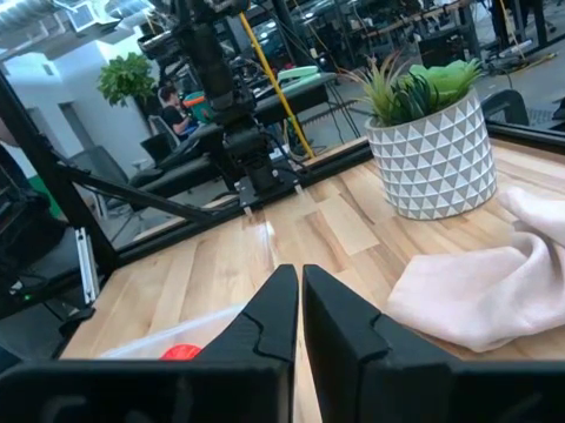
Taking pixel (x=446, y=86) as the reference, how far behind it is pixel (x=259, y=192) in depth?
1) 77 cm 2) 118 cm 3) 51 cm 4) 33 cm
4

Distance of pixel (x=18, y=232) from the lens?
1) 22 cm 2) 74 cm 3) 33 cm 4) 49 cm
2

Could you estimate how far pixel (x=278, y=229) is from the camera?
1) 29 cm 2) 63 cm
2

